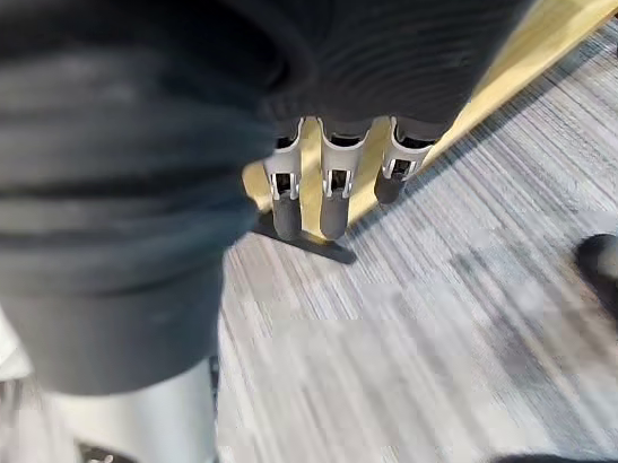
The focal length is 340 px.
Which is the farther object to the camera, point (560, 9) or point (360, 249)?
point (360, 249)

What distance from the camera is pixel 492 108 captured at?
47.6 cm

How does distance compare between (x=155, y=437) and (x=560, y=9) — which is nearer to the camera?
(x=155, y=437)

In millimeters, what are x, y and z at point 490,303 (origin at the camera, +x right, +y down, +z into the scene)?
(267, 105, 494)

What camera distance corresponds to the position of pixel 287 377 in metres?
0.658

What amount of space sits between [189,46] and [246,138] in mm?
13

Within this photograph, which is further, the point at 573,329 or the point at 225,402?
the point at 225,402

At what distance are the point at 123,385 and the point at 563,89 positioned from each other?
2.126 ft

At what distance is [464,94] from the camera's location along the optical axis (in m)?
0.076

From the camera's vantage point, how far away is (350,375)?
58.8 centimetres

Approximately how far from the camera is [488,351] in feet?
1.578

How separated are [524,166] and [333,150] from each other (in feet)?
1.633

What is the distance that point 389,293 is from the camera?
58.0 centimetres

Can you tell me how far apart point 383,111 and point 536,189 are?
0.525 m

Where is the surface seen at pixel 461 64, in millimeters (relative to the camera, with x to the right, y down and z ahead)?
(28, -31, 64)

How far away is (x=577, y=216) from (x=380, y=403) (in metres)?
0.404

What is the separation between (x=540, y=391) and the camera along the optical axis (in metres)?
0.436

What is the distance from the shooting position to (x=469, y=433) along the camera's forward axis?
0.470 m

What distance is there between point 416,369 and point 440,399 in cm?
5.2

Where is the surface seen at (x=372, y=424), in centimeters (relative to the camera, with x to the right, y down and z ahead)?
(10.3, 31.6, 55.0)

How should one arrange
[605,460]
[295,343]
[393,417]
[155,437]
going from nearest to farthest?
[155,437] < [605,460] < [393,417] < [295,343]

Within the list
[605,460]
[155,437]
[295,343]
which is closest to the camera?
[155,437]

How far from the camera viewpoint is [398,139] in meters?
0.122
